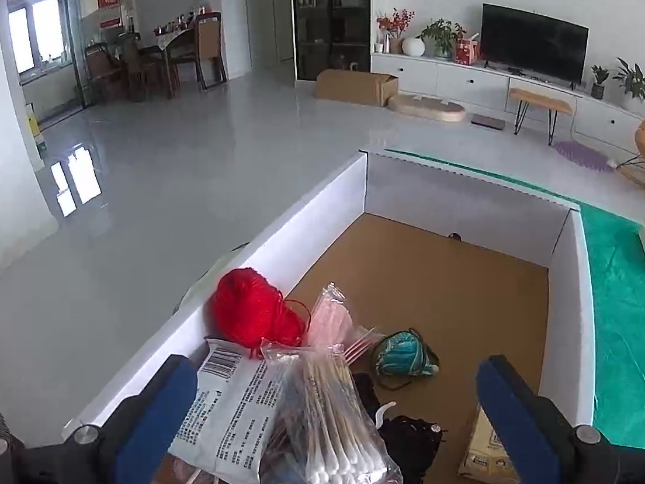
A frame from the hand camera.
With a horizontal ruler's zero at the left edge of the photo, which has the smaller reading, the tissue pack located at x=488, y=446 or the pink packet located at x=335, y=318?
the pink packet
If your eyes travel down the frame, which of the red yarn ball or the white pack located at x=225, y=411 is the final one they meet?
the white pack
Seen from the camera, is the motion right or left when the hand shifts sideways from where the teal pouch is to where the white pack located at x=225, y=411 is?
left
